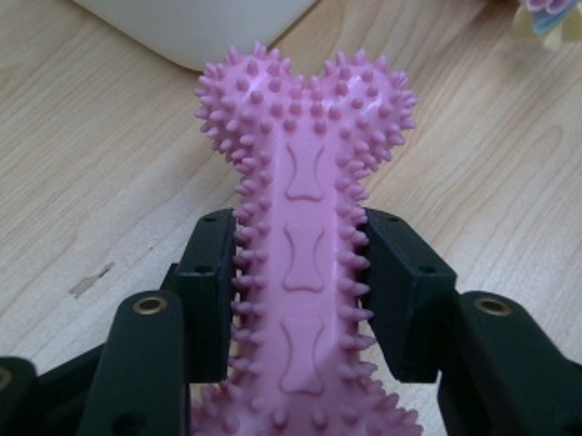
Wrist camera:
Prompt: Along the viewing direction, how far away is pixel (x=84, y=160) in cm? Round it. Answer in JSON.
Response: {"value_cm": 17}

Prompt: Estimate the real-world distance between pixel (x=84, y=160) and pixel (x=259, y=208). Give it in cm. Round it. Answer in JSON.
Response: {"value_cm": 12}

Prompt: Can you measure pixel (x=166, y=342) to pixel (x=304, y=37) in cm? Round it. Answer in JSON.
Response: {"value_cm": 19}

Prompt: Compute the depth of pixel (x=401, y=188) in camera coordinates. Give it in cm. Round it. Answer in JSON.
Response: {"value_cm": 18}

